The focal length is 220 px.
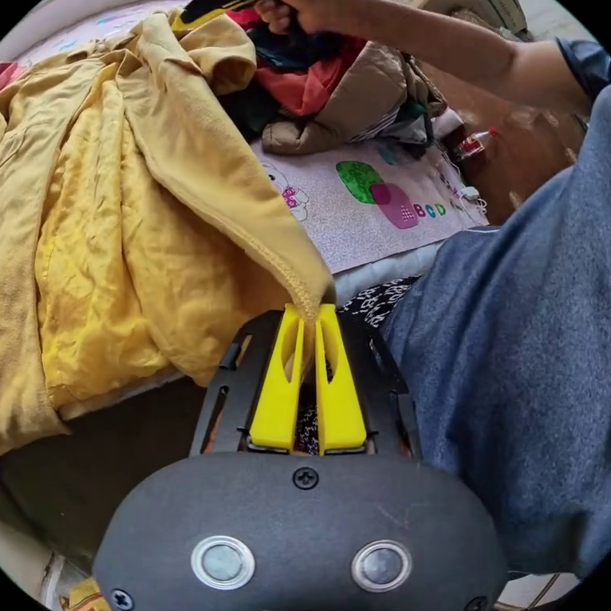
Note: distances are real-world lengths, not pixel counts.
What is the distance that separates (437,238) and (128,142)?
2.227 ft

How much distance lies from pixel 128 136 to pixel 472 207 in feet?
3.31

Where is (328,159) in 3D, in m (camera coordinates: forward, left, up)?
(0.415, -0.049, 0.309)

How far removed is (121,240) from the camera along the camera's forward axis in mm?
207

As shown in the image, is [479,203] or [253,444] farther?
[479,203]

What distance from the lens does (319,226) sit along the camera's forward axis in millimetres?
369

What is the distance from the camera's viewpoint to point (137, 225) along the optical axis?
0.675 ft

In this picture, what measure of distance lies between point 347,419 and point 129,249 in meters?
0.28

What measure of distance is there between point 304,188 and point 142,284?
30.7cm

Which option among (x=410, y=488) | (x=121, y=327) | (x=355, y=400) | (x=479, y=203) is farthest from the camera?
(x=479, y=203)

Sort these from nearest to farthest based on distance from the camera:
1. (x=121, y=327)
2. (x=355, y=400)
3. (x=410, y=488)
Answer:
(x=410, y=488)
(x=355, y=400)
(x=121, y=327)

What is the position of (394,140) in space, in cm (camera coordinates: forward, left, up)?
(50.9, -25.6, 46.8)

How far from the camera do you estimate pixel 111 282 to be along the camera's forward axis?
0.20 m

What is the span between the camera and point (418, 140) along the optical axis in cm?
47.4

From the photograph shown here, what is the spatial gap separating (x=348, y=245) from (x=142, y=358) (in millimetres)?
357

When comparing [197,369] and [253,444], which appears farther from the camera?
[197,369]

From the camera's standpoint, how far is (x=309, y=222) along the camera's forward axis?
362mm

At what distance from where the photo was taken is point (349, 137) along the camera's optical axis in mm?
408

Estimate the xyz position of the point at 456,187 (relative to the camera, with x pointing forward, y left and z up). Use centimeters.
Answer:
(64.5, -55.5, 42.9)

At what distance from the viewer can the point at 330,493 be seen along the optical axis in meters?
0.04

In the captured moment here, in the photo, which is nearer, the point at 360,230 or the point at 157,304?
the point at 157,304

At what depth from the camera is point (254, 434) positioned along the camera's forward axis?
6.2cm

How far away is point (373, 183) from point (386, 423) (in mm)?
519
